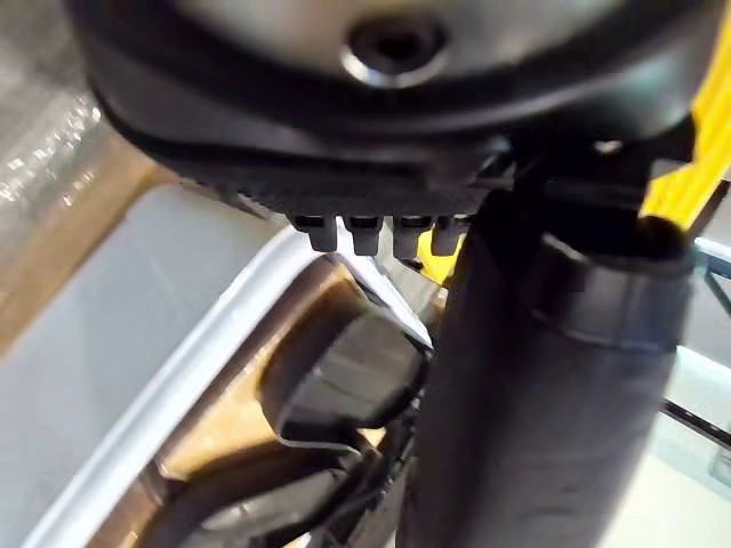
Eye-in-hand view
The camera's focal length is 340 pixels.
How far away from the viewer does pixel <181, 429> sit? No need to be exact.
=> 26 cm.
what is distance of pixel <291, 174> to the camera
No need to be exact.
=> 6 cm.
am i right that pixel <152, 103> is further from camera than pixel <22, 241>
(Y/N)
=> N.
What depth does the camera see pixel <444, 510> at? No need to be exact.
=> 6 cm.
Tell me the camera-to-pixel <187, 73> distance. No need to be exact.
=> 4 cm.
